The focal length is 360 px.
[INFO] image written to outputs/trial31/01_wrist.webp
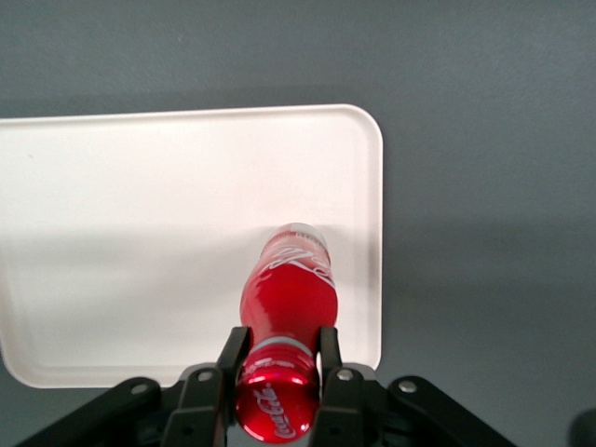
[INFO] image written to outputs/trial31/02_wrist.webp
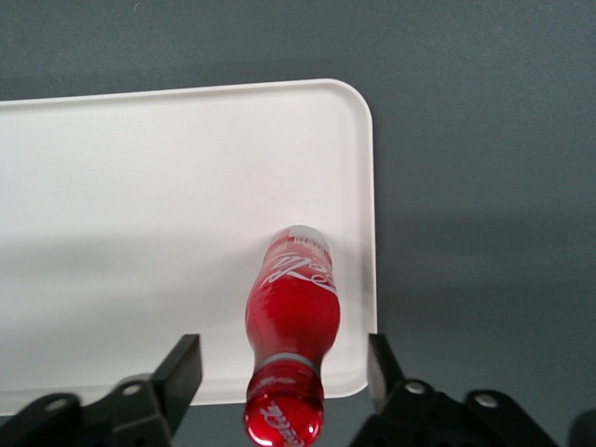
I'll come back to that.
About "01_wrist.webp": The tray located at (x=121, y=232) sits 13.3 inches from the camera.
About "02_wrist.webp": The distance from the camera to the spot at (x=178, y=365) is 4.8 inches.
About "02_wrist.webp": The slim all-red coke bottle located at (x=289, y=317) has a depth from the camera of 6.4 inches.
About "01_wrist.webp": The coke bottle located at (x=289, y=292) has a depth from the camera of 6.5 inches.
